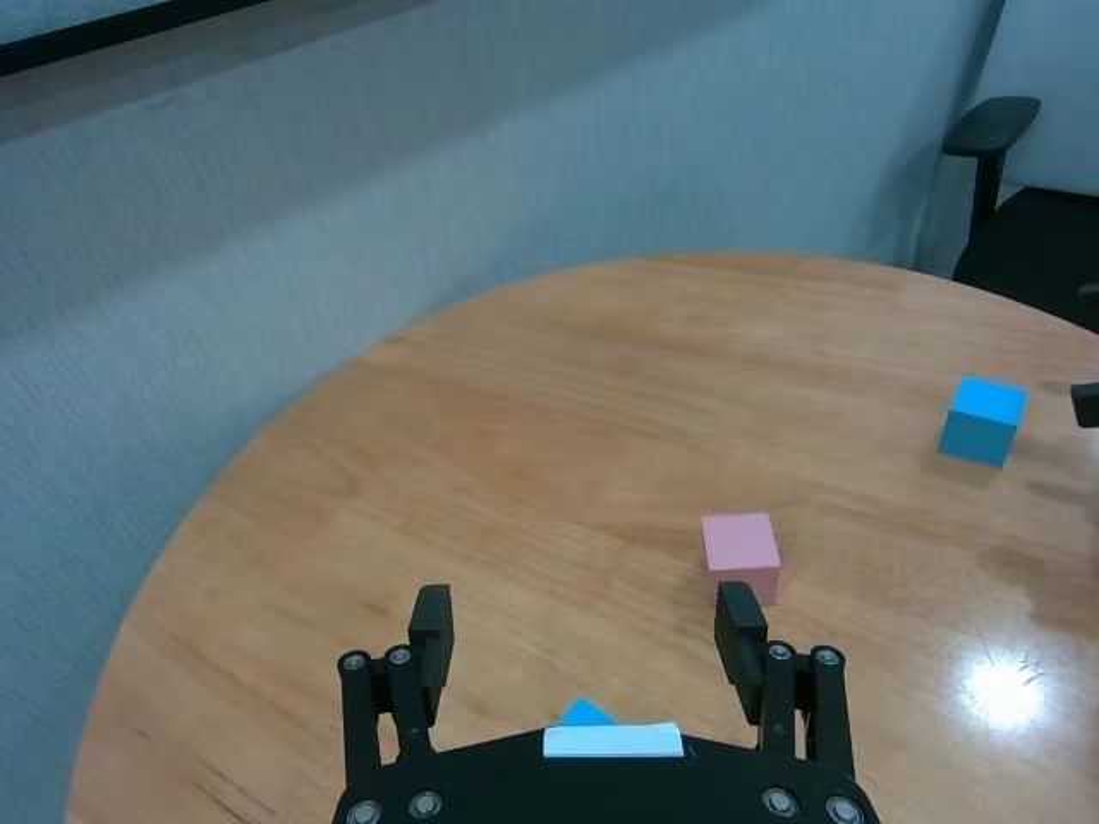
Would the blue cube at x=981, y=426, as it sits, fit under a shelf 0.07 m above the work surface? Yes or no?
yes

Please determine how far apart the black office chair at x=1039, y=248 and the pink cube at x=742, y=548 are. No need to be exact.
1.08 m

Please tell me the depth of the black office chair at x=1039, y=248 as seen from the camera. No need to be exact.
1.05 m

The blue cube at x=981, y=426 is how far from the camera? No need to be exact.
0.33 m

